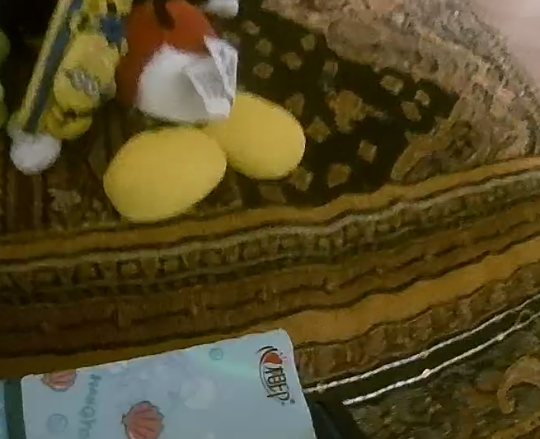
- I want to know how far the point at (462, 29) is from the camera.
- Maybe 27.3 cm.
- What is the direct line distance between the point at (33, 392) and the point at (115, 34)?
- My estimate is 10.5 cm.
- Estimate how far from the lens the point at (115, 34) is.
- About 14.1 cm.
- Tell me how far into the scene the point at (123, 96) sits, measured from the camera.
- I'd estimate 16.1 cm.
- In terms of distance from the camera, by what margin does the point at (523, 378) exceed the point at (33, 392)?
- About 7.4 cm further away.
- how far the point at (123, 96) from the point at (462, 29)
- roughly 21.2 cm
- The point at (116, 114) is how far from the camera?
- 17.9 cm from the camera.
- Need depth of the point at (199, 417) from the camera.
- 9.6 cm or so.
